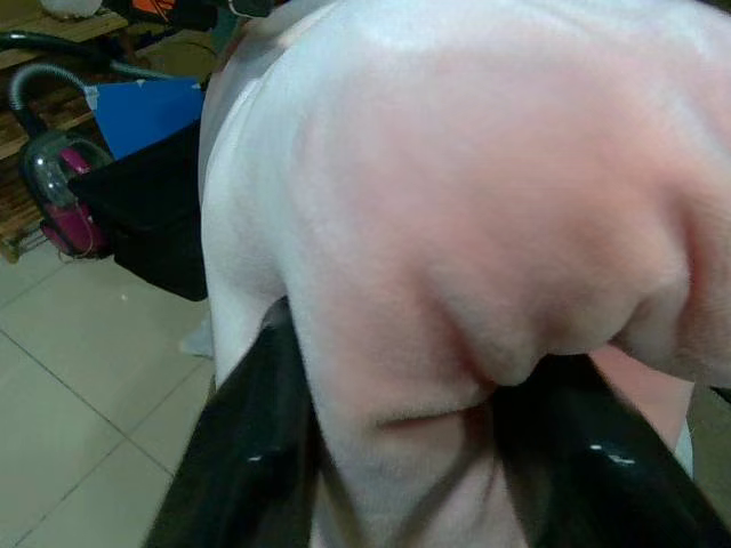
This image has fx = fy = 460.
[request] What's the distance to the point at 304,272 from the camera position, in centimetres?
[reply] Approx. 6.2 centimetres
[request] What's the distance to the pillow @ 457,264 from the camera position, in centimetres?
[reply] Approx. 5.6 centimetres
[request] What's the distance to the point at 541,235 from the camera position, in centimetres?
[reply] Approx. 5.5 centimetres
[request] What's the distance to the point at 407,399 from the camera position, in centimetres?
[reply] Approx. 6.2 centimetres
